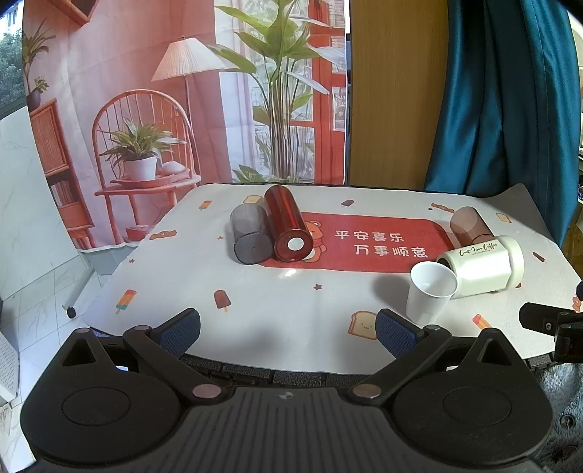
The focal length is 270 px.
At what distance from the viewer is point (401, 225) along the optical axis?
521mm

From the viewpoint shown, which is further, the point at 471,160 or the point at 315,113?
the point at 315,113

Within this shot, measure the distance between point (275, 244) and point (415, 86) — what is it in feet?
1.826

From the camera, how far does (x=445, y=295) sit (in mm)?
305

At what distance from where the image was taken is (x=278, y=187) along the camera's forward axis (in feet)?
1.785

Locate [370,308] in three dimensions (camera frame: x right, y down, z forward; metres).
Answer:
(0.113, 0.085, 0.354)

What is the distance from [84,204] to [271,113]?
823 mm

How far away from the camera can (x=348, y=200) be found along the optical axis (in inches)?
24.07

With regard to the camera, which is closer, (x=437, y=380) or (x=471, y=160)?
(x=437, y=380)

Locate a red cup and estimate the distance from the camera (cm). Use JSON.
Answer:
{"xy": [288, 229], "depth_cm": 41.8}

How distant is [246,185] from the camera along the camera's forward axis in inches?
27.64

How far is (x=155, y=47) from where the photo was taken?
0.584 meters

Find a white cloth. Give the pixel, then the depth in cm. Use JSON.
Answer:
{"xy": [277, 302], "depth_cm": 37.1}

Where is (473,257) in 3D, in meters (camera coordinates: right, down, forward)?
(0.260, 0.016, 0.317)

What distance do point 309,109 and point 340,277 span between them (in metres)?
0.581

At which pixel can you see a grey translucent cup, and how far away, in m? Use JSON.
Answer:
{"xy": [251, 238], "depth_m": 0.412}

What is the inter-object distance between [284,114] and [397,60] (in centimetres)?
37.7

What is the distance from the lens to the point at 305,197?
24.75 inches

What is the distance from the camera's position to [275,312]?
1.172 feet
